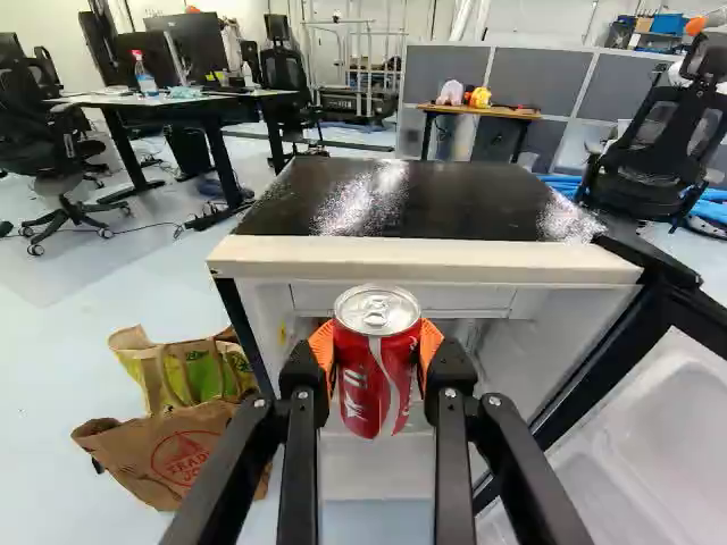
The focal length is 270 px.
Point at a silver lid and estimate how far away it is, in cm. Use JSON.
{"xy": [375, 311], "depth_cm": 15.9}
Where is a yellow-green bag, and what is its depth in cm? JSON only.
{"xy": [185, 374], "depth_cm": 84.6}
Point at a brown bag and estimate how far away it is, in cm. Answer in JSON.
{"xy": [155, 454], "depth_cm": 61.7}
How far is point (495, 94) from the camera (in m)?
2.594
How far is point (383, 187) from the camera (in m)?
0.422
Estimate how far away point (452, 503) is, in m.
0.083
